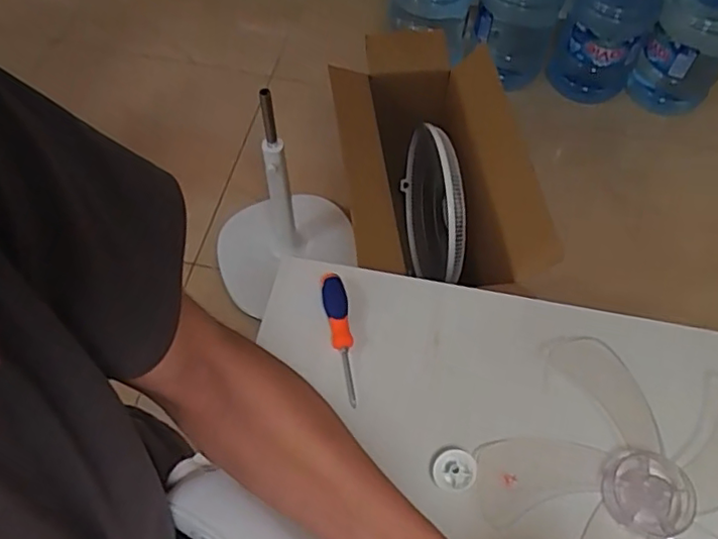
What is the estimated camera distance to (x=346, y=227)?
174.8 cm

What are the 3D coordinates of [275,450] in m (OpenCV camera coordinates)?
(-0.055, 0.120, 0.410)

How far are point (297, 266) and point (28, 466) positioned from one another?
1.879 ft

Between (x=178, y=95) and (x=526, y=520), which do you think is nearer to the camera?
(x=526, y=520)

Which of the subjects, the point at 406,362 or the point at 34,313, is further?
the point at 406,362

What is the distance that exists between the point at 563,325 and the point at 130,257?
0.625 metres

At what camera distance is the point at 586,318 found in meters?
0.828

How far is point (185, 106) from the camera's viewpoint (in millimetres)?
2036

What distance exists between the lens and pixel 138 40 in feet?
6.649

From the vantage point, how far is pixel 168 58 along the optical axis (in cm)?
202.5

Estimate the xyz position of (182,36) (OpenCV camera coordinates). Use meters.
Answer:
(-0.581, -0.763, 2.024)

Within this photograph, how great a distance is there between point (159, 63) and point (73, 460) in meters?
1.946

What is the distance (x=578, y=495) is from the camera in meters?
0.703

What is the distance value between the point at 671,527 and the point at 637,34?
1594 mm

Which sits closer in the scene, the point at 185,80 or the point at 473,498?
the point at 473,498

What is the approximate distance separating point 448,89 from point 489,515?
1003mm

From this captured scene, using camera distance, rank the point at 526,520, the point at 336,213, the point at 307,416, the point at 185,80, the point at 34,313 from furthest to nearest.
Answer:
1. the point at 185,80
2. the point at 336,213
3. the point at 526,520
4. the point at 307,416
5. the point at 34,313

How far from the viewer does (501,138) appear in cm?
137.4

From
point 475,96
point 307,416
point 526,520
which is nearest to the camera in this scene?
point 307,416

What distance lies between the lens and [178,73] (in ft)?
6.658

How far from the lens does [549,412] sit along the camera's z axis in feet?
2.522

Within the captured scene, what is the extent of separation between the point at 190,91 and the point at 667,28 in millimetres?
1494

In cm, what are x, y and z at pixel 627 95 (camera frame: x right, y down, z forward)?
(91.9, -59.5, 210.9)
